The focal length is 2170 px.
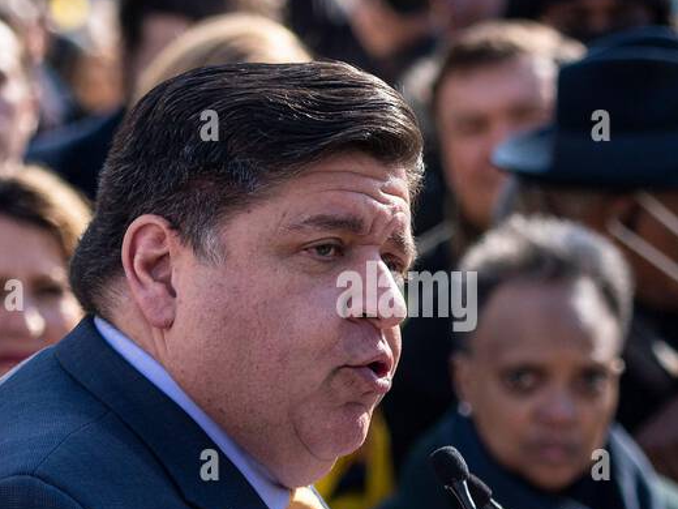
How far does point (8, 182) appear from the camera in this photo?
4358mm

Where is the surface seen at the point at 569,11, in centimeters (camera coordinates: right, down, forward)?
(66, -70, 627)

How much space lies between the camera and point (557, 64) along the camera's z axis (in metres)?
5.38

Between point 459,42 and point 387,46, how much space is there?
153 centimetres

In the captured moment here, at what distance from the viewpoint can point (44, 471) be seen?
251 cm

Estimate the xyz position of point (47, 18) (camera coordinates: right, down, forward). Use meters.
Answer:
(-1.55, -1.25, 11.70)

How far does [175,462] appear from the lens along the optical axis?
2629mm

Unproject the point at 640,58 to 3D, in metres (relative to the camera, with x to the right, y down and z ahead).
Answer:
(0.70, -0.45, 5.04)

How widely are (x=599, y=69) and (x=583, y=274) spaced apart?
28.6 inches

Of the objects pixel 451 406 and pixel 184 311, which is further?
pixel 451 406

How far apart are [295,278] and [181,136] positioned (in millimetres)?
233

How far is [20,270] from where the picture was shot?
4263mm

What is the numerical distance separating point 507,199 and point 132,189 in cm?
230

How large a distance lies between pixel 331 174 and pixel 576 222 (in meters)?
2.24

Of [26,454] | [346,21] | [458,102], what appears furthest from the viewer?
[346,21]

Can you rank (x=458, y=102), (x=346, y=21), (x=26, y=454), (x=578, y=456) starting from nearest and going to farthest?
1. (x=26, y=454)
2. (x=578, y=456)
3. (x=458, y=102)
4. (x=346, y=21)

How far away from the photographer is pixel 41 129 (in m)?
8.81

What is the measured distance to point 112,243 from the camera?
2.87m

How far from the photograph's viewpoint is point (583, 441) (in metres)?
4.31

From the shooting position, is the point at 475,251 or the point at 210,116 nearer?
the point at 210,116

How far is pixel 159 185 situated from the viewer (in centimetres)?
279

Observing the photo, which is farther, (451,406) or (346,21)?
(346,21)

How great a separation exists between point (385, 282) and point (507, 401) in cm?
157
